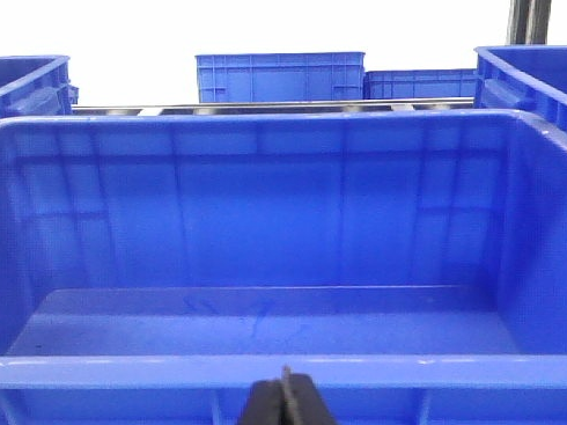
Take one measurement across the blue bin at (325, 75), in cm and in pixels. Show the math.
Actual span ≈ 41.9 cm
Edge pixels: (198, 78), (363, 75)
Span in the image = sqrt((363 - 198)^2 + (78 - 75)^2) = 165 px
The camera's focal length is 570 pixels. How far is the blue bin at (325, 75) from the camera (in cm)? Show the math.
Distance from the camera = focal length * actual span / span in the image = 570 * 41.9 / 165 = 144.7 cm
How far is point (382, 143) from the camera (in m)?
0.462
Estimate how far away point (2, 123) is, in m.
0.455
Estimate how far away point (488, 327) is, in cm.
46.8
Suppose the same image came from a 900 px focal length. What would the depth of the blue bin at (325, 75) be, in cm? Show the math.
Distance from the camera = focal length * actual span / span in the image = 900 * 41.9 / 165 = 228.5 cm
